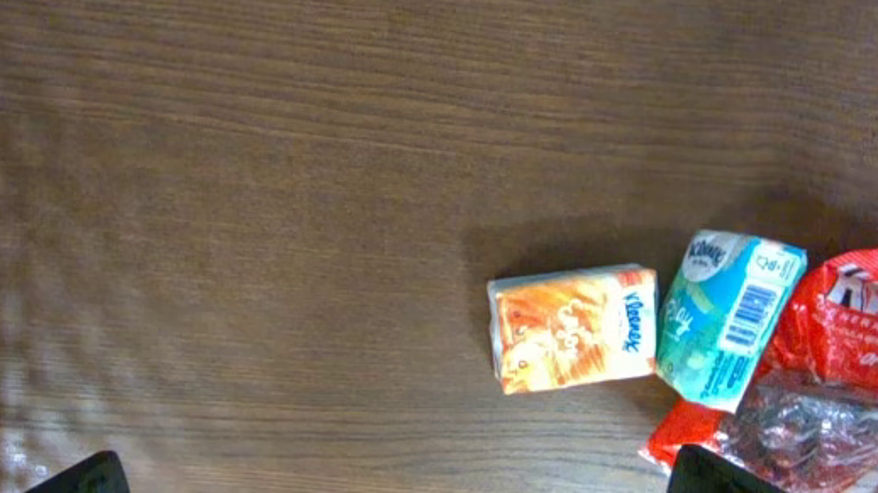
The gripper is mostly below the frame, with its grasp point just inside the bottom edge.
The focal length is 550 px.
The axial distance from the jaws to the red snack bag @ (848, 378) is 14 centimeters.
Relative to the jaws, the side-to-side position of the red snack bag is 21 centimeters right.
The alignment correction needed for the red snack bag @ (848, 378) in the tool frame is 21 centimeters right and 8 centimeters down.
